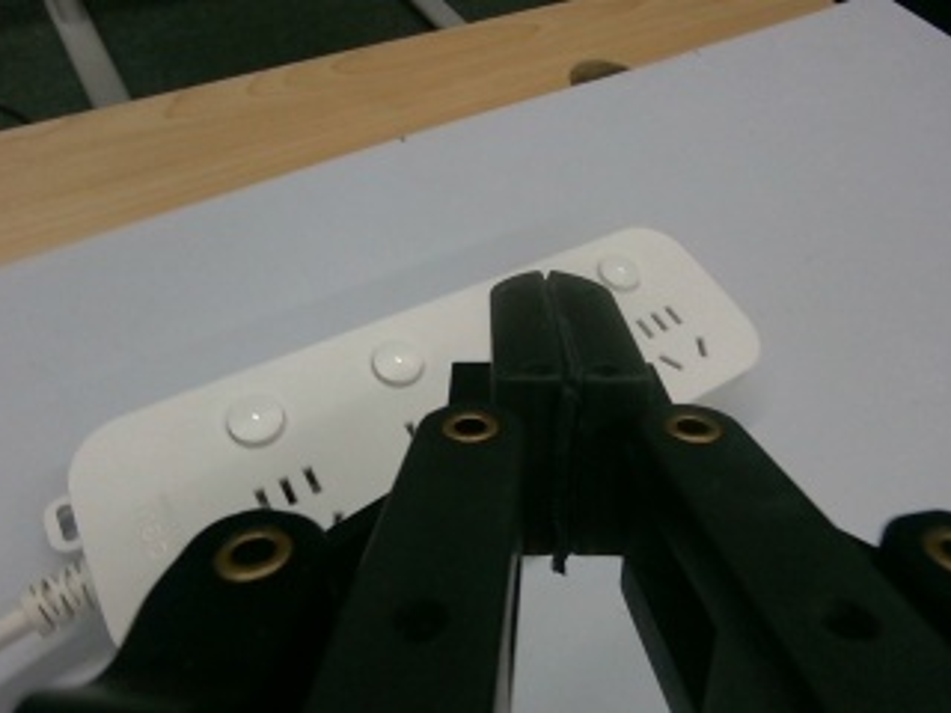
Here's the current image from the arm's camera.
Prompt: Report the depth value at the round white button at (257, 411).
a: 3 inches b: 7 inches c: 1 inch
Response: b

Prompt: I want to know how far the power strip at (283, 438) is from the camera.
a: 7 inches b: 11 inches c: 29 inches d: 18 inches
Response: a

